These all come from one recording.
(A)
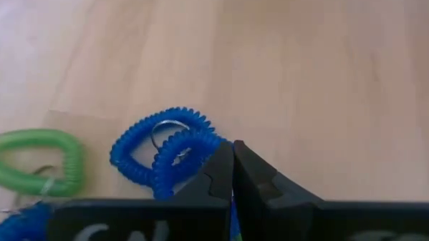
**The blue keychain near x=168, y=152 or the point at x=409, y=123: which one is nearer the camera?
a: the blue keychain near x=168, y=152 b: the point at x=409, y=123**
a: the blue keychain near x=168, y=152

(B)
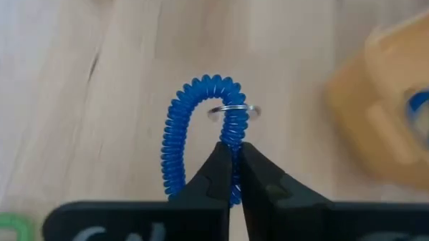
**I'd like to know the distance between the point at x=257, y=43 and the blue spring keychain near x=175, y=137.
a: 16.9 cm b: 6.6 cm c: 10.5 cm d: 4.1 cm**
a: 16.9 cm

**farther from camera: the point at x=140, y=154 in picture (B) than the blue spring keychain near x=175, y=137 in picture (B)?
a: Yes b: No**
a: Yes

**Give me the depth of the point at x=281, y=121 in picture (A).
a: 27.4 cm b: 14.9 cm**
b: 14.9 cm

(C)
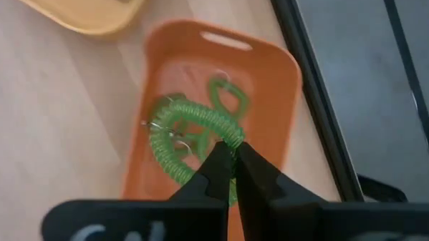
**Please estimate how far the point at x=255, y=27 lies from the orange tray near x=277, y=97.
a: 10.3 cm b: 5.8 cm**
a: 10.3 cm

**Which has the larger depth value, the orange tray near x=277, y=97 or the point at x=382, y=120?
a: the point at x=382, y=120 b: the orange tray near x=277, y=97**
a: the point at x=382, y=120

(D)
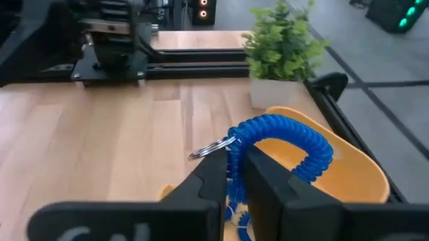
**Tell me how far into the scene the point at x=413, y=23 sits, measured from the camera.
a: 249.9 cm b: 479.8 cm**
a: 249.9 cm

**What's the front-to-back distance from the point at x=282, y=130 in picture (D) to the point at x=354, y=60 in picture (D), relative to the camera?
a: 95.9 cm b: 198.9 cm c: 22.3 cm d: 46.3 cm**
b: 198.9 cm

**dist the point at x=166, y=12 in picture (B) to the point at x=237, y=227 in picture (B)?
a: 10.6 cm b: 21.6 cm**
b: 21.6 cm

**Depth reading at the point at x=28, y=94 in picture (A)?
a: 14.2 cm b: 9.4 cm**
a: 14.2 cm

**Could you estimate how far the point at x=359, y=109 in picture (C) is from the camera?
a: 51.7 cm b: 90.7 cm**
b: 90.7 cm

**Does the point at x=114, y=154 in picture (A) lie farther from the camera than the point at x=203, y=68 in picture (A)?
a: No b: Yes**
a: No

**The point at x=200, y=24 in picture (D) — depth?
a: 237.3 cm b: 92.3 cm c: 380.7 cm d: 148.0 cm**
a: 237.3 cm

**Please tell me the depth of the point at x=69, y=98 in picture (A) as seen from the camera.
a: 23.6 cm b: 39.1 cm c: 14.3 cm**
c: 14.3 cm

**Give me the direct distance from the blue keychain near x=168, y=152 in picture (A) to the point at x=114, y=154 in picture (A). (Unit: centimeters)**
3.1 cm.

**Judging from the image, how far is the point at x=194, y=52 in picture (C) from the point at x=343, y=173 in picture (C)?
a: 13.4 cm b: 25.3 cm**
b: 25.3 cm

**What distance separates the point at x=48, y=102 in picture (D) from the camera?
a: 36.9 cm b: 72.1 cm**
a: 36.9 cm

